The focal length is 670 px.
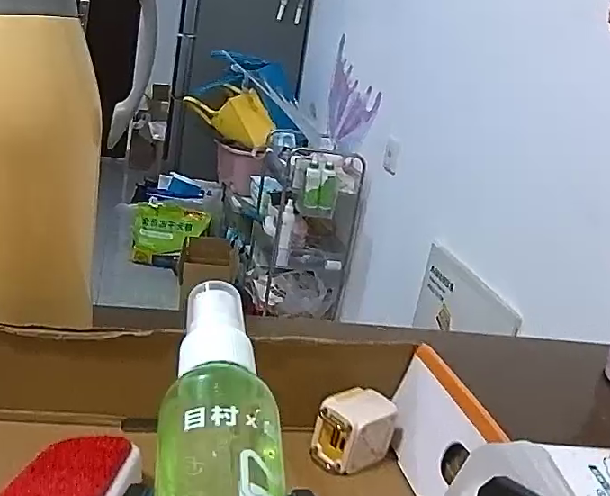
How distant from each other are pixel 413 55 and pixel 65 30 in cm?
153.9

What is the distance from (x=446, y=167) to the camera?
5.240 ft

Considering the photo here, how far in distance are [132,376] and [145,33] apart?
233 mm

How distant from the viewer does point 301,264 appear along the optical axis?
2.17 meters

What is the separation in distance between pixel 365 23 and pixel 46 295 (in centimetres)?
198.4

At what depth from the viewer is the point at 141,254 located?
2.69m

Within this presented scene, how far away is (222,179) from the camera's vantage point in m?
2.82

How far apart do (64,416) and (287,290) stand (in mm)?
1809

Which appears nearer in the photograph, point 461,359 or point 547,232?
point 461,359

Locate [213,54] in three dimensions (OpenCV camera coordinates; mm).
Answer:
(-353, -792, 2646)

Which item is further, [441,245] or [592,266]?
[441,245]

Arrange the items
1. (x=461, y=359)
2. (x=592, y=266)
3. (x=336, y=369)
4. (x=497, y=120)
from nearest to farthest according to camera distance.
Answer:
1. (x=336, y=369)
2. (x=461, y=359)
3. (x=592, y=266)
4. (x=497, y=120)

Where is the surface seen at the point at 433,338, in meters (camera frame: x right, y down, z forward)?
(0.123, 0.083, 0.632)

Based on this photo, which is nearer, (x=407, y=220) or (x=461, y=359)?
(x=461, y=359)

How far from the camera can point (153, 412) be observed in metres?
0.41

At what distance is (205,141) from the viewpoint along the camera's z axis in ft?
9.69

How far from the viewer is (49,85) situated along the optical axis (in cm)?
40.5

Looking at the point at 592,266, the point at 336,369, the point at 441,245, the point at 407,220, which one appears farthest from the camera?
the point at 407,220

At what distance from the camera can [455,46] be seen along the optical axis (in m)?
1.59

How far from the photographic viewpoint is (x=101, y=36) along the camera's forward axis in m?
4.22

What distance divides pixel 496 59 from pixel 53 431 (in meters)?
1.29

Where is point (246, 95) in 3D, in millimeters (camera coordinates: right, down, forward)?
(-222, -603, 2610)

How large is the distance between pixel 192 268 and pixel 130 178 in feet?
6.04
